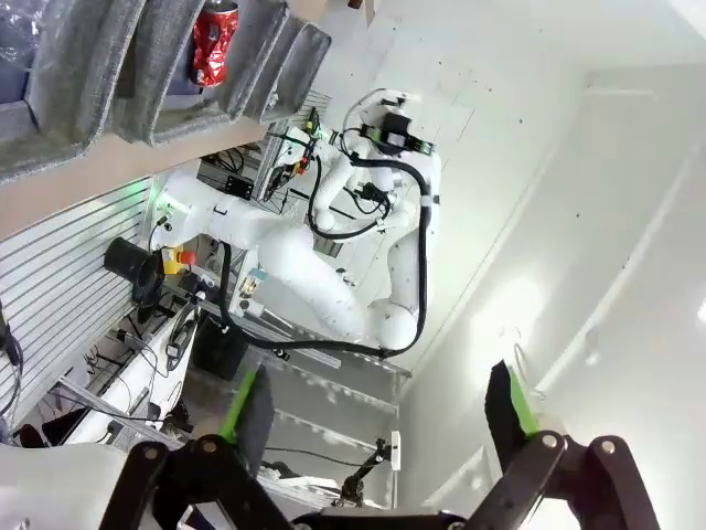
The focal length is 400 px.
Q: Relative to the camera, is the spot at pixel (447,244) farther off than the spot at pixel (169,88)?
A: Yes
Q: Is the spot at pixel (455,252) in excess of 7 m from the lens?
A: No
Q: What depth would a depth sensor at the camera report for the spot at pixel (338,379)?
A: 4.01 m
